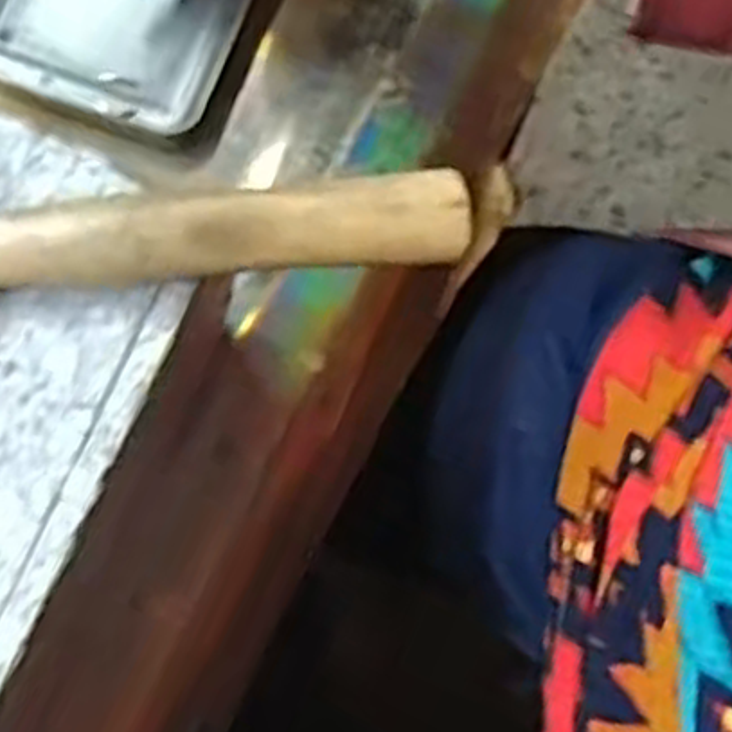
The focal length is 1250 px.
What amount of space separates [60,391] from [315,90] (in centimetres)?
16.1

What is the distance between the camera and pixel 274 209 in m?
0.311

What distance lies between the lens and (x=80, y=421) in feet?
1.010

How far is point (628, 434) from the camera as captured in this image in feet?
1.352

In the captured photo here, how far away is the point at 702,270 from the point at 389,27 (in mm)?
143

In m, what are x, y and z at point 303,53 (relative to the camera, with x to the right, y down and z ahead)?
(-0.022, -0.109, 0.429)

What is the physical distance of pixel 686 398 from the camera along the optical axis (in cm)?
40.8

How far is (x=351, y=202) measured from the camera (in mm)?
312

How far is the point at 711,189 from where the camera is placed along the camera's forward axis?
103.4cm

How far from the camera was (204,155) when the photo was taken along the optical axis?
417mm

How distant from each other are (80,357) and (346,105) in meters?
0.153

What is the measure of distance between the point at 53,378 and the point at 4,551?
0.044 meters

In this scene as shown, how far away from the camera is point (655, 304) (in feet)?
1.428

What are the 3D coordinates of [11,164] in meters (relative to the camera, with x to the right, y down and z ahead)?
(-0.094, -0.053, 0.326)

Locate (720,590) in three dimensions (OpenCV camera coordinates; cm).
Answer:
(8.3, 5.3, 30.0)

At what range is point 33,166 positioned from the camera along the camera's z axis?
0.326 metres

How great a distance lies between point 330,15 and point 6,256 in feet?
0.599

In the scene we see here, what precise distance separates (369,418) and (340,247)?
220 millimetres
